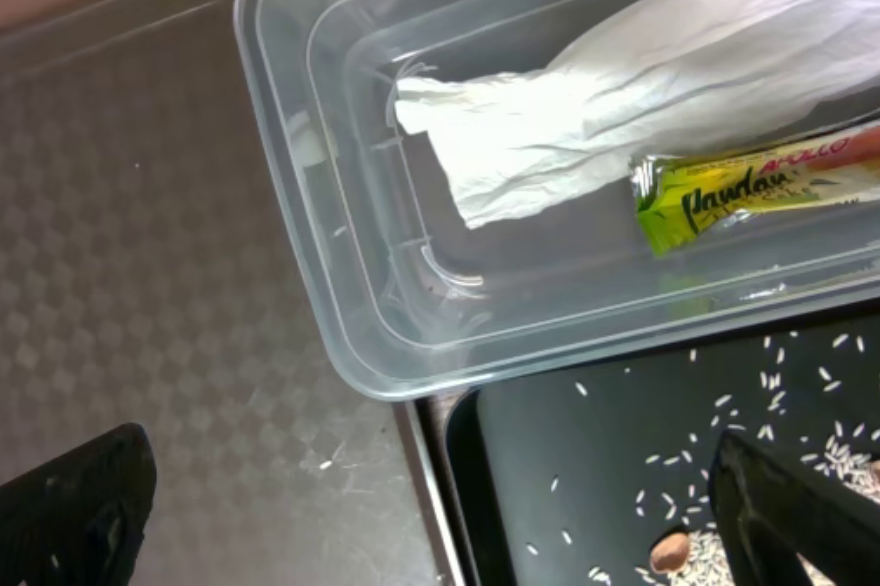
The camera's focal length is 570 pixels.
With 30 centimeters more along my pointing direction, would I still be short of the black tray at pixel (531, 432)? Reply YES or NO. NO
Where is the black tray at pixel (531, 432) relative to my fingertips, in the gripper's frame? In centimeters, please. Right 4.9 centimeters / down 10.6 centimeters / forward 13.6 centimeters
